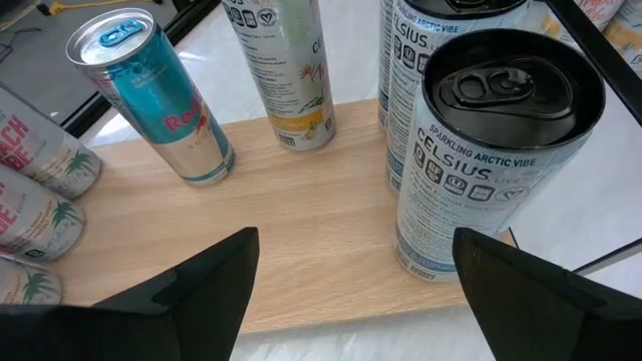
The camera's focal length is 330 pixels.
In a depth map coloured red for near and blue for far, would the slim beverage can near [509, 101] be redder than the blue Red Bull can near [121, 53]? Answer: Yes
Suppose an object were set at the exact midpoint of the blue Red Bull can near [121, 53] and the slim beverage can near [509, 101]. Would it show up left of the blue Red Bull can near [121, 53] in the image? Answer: No
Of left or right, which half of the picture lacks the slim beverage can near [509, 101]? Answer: Left
